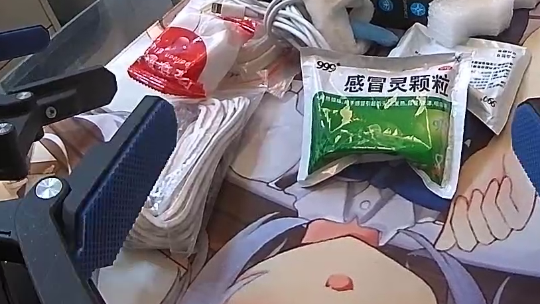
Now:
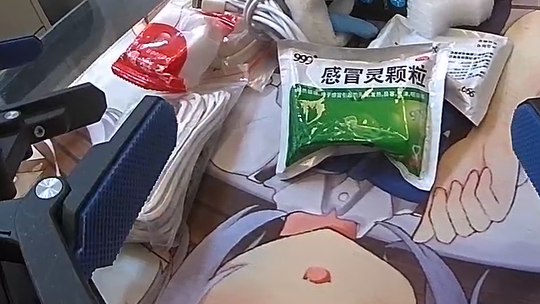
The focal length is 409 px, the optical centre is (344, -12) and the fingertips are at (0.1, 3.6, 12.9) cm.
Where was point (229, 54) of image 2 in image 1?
[247, 59]
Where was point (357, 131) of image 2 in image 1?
[381, 140]
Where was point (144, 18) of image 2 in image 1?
[158, 22]
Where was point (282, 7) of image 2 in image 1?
[304, 14]
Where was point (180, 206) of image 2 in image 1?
[200, 212]
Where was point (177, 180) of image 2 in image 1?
[198, 186]
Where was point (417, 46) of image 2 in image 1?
[440, 56]
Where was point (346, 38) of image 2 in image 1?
[366, 46]
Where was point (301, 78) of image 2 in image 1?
[324, 86]
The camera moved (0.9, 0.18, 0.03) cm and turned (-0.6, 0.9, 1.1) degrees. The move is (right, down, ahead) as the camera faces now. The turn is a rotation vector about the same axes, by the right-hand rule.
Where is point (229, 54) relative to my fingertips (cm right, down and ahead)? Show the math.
Same point in image 1: (247, 59)
Lens distortion: too large to triangulate
Depth by eye ≈ 23.6 cm
Right of the camera ≈ -6.9 cm
Down from the camera ≈ 3.9 cm
Offset = (right, down, depth) - fingertips = (-6.9, 3.9, 23.6) - (0.1, 3.6, 12.9) = (-7.0, 0.3, 10.7) cm
Between the fingers? no
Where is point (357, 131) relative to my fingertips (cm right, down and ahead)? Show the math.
Same point in image 1: (381, 140)
Lens distortion: too large to triangulate
Depth by eye ≈ 16.8 cm
Right of the camera ≈ 0.5 cm
Down from the camera ≈ 6.2 cm
Offset = (right, down, depth) - fingertips = (0.5, 6.2, 16.8) - (0.1, 3.6, 12.9) = (0.4, 2.6, 3.9) cm
Between the fingers? no
